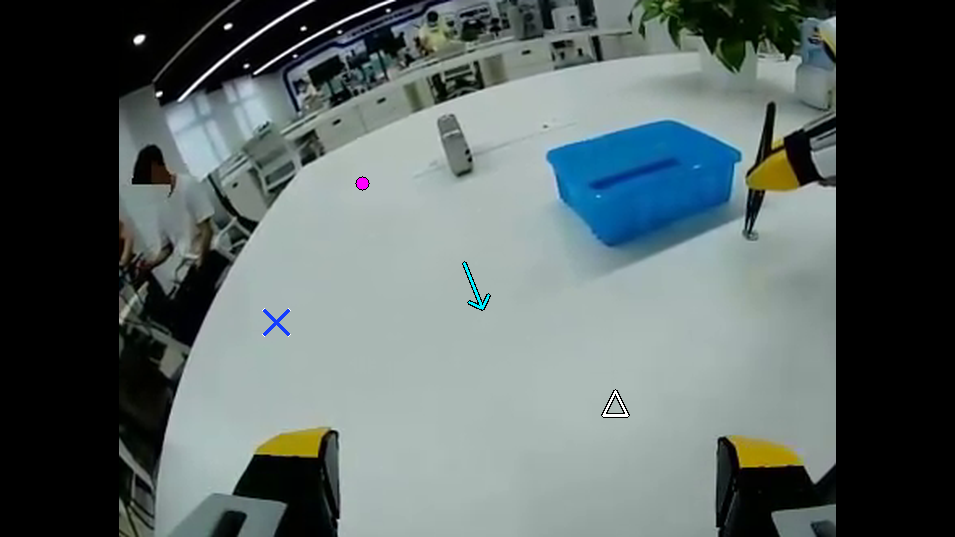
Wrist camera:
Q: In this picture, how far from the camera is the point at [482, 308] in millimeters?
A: 272 millimeters.
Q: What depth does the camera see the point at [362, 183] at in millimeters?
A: 612 millimeters.
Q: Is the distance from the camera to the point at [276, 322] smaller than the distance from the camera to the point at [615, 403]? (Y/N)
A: N.
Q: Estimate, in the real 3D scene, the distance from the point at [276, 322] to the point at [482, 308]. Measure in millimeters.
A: 271 millimeters.
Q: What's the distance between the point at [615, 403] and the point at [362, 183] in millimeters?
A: 581 millimeters.
